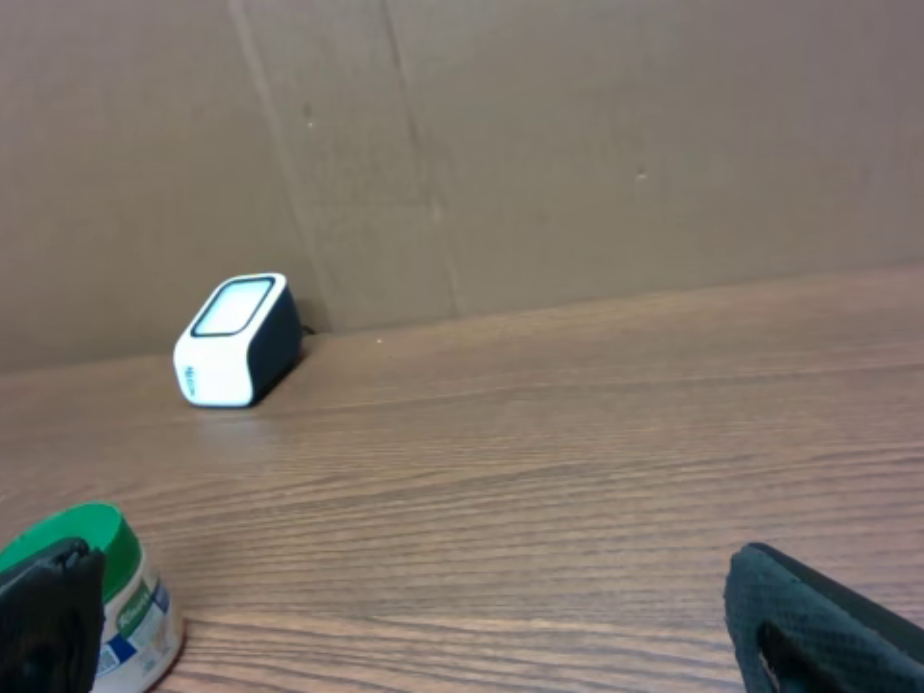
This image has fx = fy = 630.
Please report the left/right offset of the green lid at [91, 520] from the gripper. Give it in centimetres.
left: 17.3
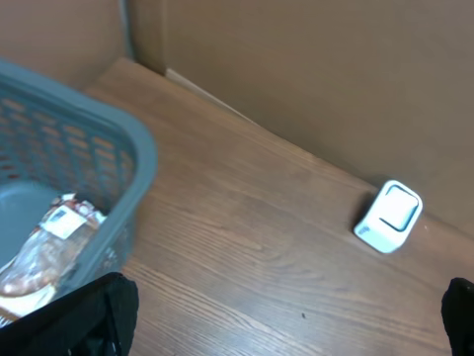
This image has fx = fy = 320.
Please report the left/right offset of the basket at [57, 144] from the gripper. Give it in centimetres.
left: 28.4
